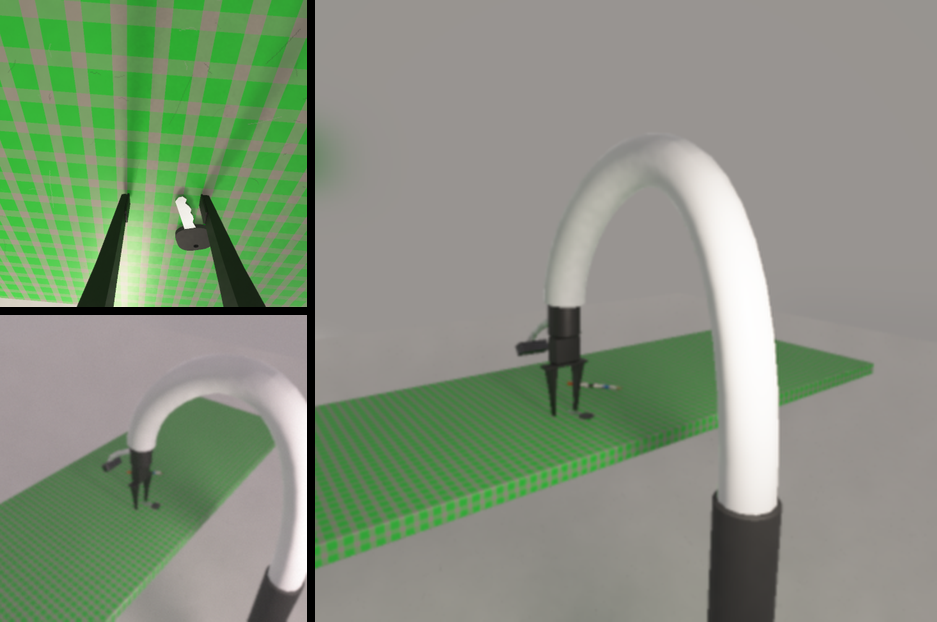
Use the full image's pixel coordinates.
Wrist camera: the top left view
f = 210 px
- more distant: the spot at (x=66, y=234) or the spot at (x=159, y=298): spot at (x=159, y=298)
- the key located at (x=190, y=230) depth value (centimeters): 15
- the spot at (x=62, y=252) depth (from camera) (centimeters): 17
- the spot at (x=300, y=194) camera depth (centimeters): 13
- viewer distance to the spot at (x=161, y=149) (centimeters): 12
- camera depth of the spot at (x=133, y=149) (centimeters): 12
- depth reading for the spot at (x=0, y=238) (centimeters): 17
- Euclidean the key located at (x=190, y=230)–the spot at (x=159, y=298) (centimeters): 12
